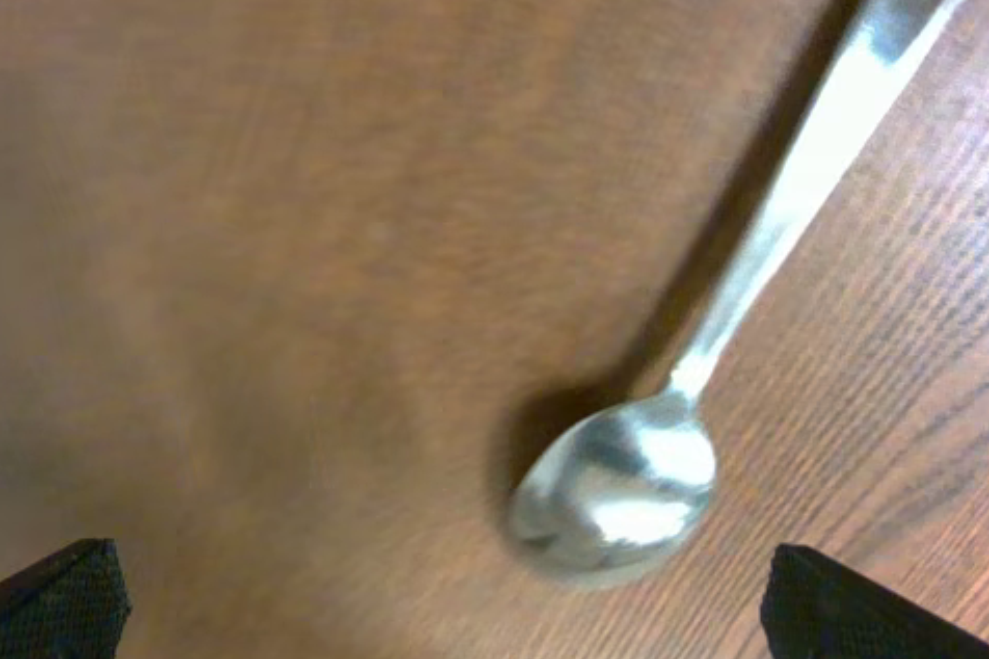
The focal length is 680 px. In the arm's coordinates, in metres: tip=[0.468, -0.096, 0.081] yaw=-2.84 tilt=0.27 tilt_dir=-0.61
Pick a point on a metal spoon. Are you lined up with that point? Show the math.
Metal spoon: pixel (616, 493)
Where the gripper would land: (492, 393)
Error right in the image ≈ 0.033 m
Error up in the image ≈ -0.025 m
Image right, in the arm's axes = (cos(yaw), sin(yaw)) = (cos(-2.84), sin(-2.84)) = (-0.955, -0.297)
Image up, in the arm's axes = (-sin(yaw), cos(yaw)) = (0.297, -0.955)
Move = error right × image right + error up × image up = 0.033 × (-0.955, -0.297) + (-0.025) × (0.297, -0.955) = (-0.039, 0.014) m
Target = tip + move = (0.468, -0.096) + (-0.039, 0.014) = (0.429, -0.082) m
Length of the move = √((-0.039)² + 0.014²) = 0.041 m
Lined up (within 0.02 m)? 0.041 ≥ 0.02, so no
